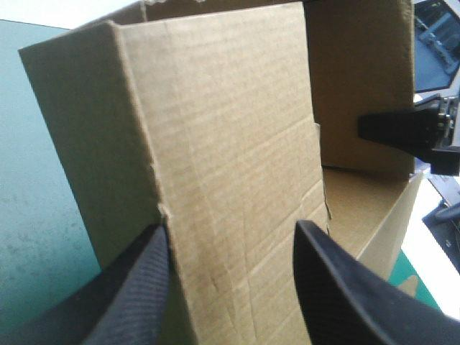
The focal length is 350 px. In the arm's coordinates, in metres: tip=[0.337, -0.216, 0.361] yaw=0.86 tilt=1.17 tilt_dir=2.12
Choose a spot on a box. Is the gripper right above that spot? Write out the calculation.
Box: pixel (177, 116)
Going straight down, the gripper lands at: (205, 265)
Gap right in the picture ≈ -0.031 m
Gap up in the picture ≈ 0.034 m
Picture right, in the arm's axes = (cos(yaw), sin(yaw)) = (cos(0.86), sin(0.86)) = (0.652, 0.758)
Picture up, in the arm's axes = (-sin(yaw), cos(yaw)) = (-0.758, 0.652)
Move = gap right × picture right + gap up × picture up = -0.031 × (0.652, 0.758) + 0.034 × (-0.758, 0.652) = (-0.046, -0.001) m
Goal = tip + move = (0.337, -0.216) + (-0.046, -0.001) = (0.291, -0.217) m
Length of the move = √((-0.046)² + (-0.001)²) = 0.046 m
Lined up (within 0.02 m)? 0.046 ≥ 0.02, so no
